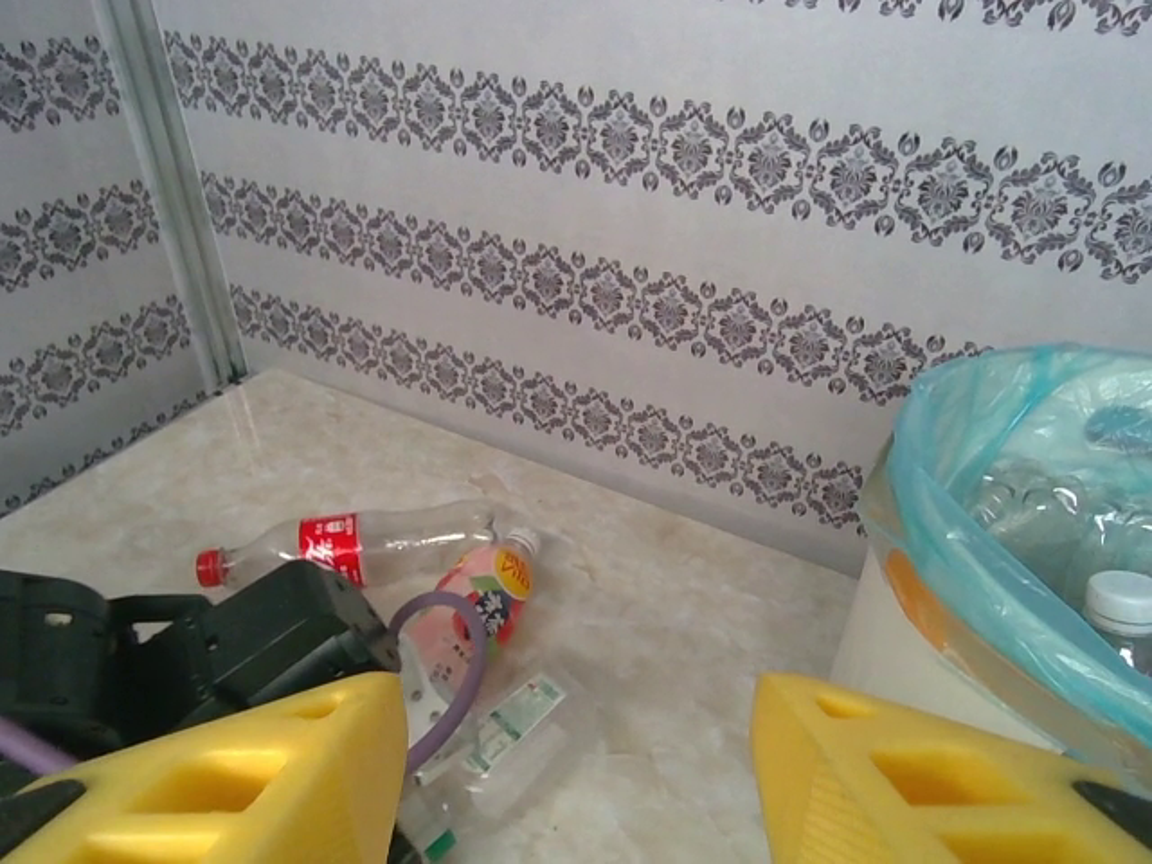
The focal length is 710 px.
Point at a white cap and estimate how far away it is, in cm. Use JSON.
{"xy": [1118, 603], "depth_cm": 33.8}
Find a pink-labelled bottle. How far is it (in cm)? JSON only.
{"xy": [373, 548], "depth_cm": 58.9}
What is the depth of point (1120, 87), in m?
0.409
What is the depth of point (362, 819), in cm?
7.8
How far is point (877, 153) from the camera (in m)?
0.483
